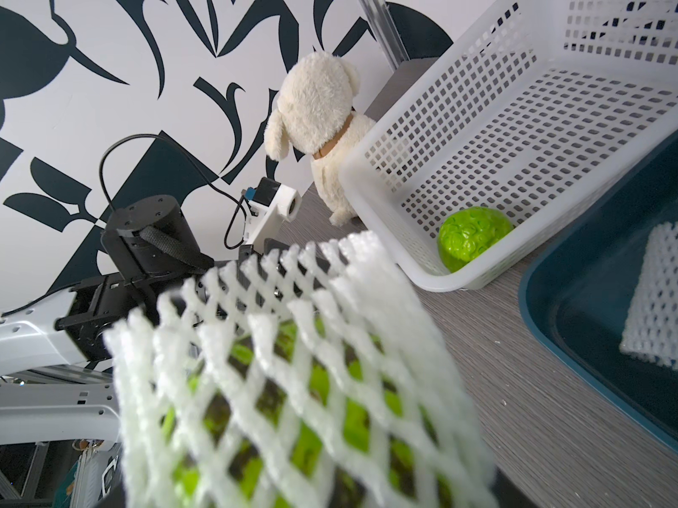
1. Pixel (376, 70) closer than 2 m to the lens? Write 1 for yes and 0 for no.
1
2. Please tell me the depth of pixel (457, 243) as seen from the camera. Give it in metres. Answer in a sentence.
The camera is 0.308 m from pixel (457, 243).
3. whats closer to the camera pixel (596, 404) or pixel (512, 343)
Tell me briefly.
Pixel (596, 404), by the look of it.
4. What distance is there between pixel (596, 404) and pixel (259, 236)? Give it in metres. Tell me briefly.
~0.323 m
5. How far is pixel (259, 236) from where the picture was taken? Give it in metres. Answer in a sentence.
Pixel (259, 236) sits about 0.291 m away.
